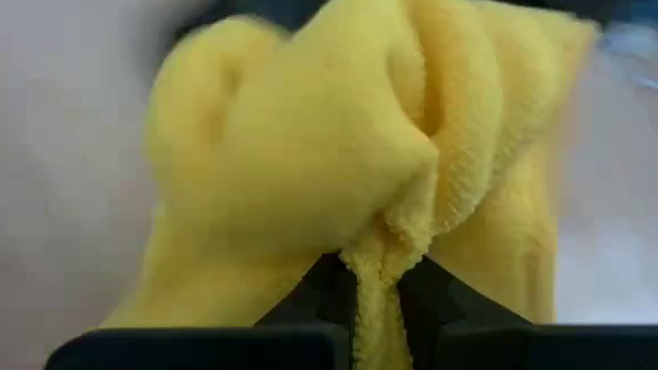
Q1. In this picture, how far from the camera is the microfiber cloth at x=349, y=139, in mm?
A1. 79 mm

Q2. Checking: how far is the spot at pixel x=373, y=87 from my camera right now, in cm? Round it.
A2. 8 cm

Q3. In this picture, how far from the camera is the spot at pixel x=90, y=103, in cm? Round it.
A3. 12 cm

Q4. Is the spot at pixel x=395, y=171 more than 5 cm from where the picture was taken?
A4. yes

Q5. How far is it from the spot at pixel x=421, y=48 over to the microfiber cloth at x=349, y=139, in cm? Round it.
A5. 3 cm

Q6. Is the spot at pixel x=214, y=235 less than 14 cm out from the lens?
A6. yes

